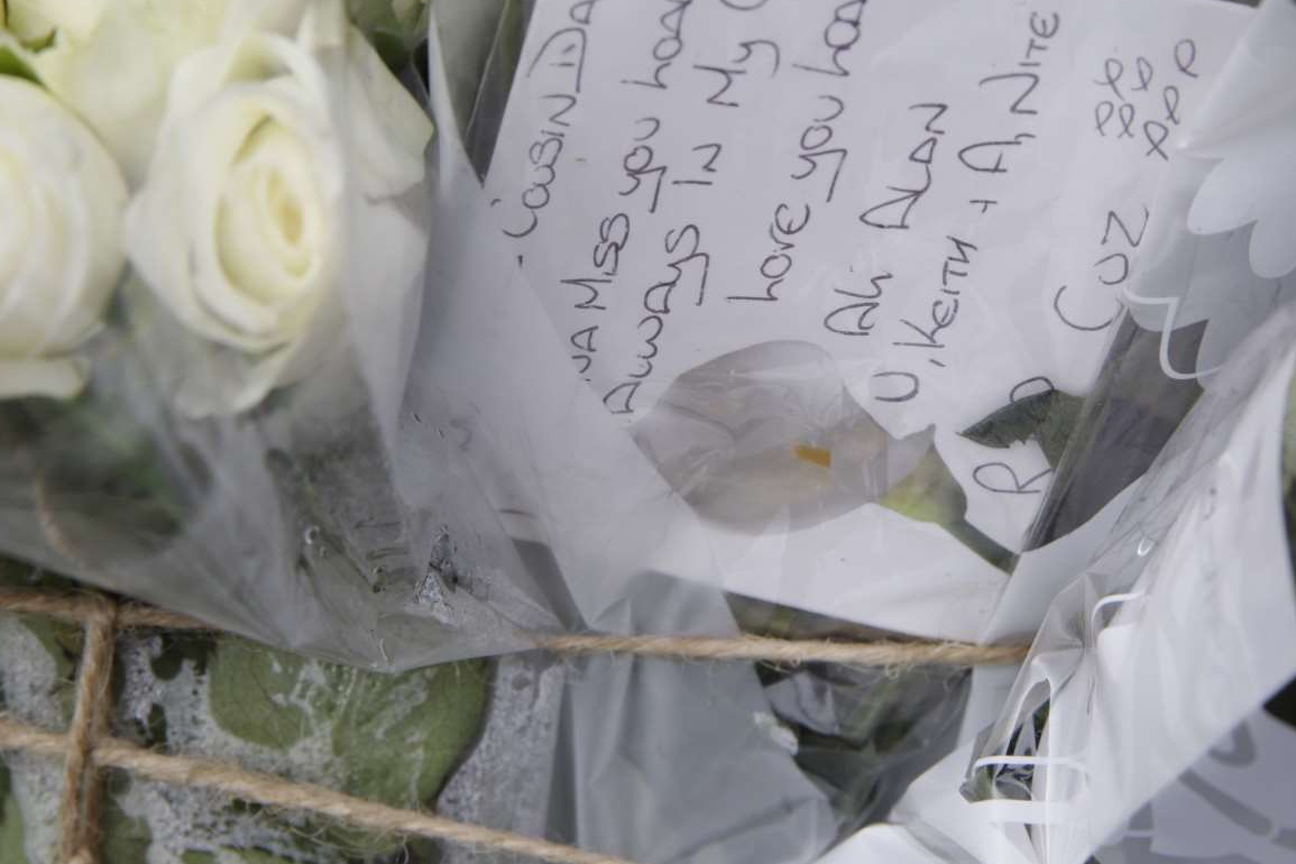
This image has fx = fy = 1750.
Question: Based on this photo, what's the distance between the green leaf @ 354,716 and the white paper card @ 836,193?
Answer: about 136 millimeters

